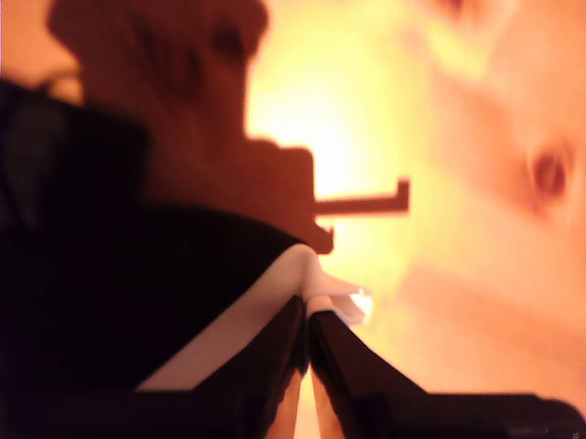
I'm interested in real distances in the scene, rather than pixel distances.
Input: Say how far the point at column 421, row 241 is from the point at column 267, row 95. Round it.
Output: approximately 11 cm
Input: What's the depth of the point at column 303, row 398 in this frame? Round it.
Output: approximately 23 cm
Input: How far from the point at column 303, row 398 is the point at column 26, row 331? Round it.
Output: approximately 15 cm
Input: Taking depth into account, what's the distance between the point at column 115, row 353 and the point at column 414, row 354? Round it.
Output: approximately 16 cm
Input: Find the depth of the point at column 421, row 241. Round it.
Output: approximately 23 cm
